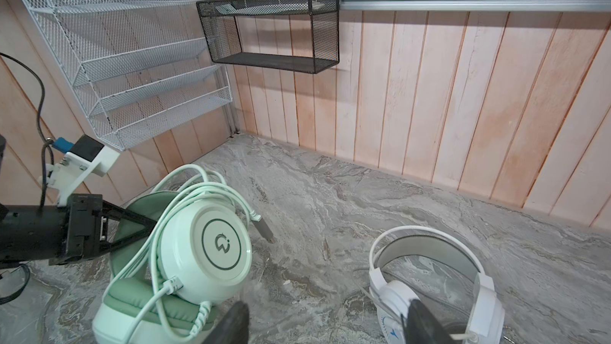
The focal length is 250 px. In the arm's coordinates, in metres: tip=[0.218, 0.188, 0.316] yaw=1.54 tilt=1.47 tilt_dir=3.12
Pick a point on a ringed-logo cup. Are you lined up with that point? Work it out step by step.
Ringed-logo cup: pixel (215, 245)
Spot straight below the gripper: below the image
Offset right in the image: about -0.114 m
Offset up in the image: about 0.124 m
Image right, in the arm's axes = (cos(yaw), sin(yaw)) = (cos(1.54), sin(1.54)) = (0.031, 1.000)
Image up, in the arm's axes = (-sin(yaw), cos(yaw)) = (-1.000, 0.031)
Move = offset right * image right + offset up * image up = -0.114 * (0.031, 1.000) + 0.124 * (-1.000, 0.031) = (-0.128, -0.110) m
Target = tip + move = (0.218, 0.188) + (-0.128, -0.110) = (0.090, 0.078) m
Length of the move = sqrt((-0.128)^2 + (-0.110)^2) = 0.169 m
Lined up (within 0.02 m)? 0.169 >= 0.02, so no
